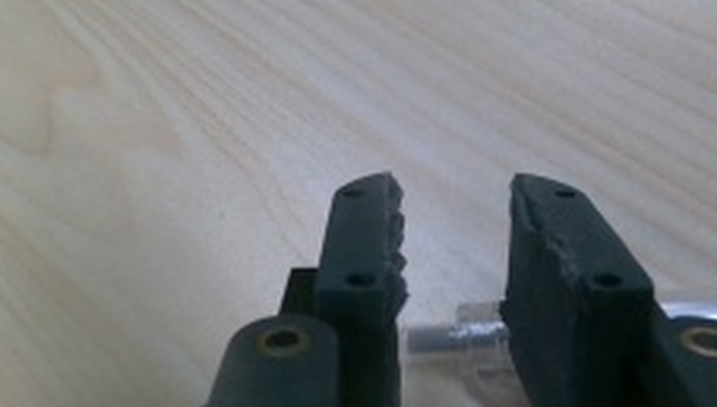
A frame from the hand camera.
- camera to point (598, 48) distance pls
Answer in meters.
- 0.15 m.
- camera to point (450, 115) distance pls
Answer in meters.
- 0.15 m.
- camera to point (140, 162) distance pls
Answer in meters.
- 0.17 m.
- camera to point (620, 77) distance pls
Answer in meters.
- 0.14 m.
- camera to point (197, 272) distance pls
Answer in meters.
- 0.14 m.
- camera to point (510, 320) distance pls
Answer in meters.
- 0.09 m.
